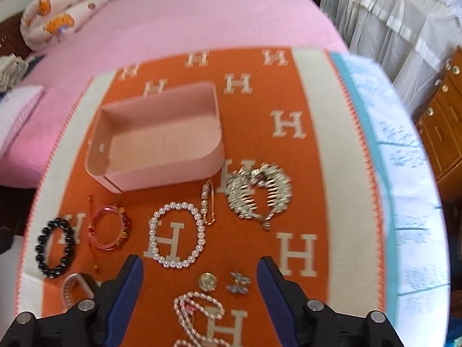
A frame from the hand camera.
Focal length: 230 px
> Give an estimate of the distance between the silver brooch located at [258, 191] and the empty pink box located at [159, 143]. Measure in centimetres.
16.4
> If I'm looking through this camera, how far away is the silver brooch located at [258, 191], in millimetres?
275
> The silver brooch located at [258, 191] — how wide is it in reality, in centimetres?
7.8
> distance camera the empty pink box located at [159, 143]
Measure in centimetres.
33.5
